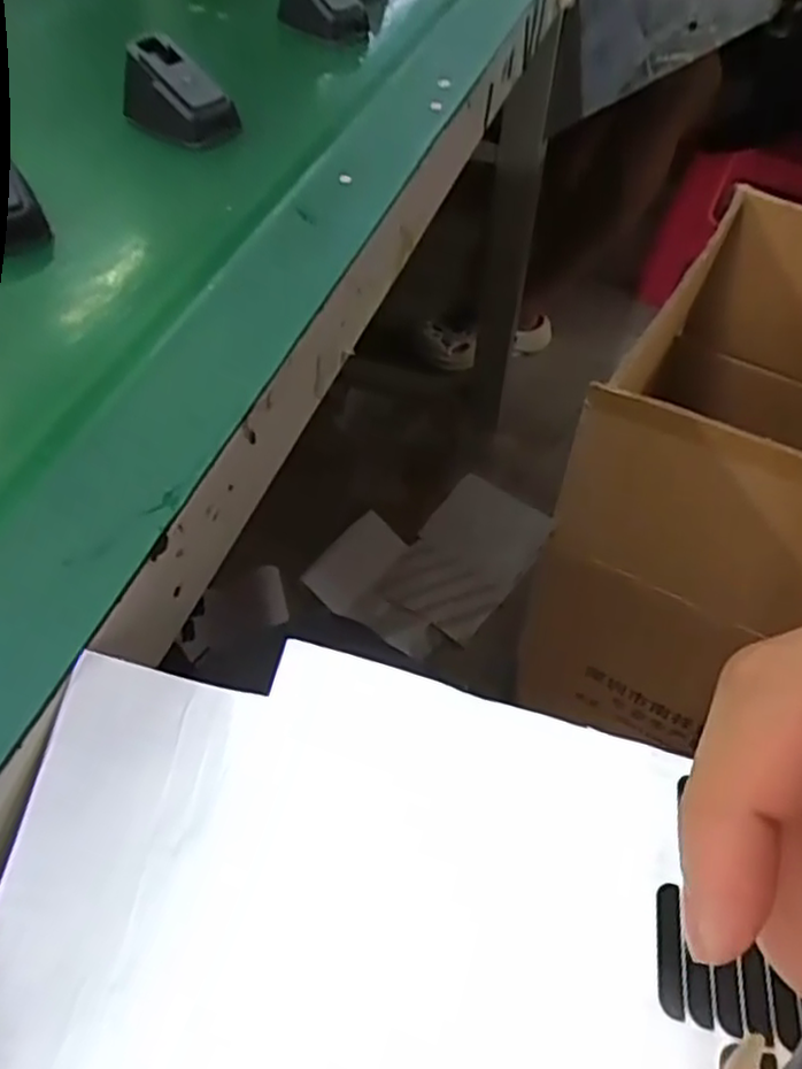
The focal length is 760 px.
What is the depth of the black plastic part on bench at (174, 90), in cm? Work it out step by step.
Endpoints: (129, 43), (232, 136)
Actual span ≈ 8.4 cm
Span in the image = √((232 - 129)² + (136 - 43)²) = 139 px
Depth = focal length · actual span / span in the image = 760 · 8.4 / 139 = 45.9 cm
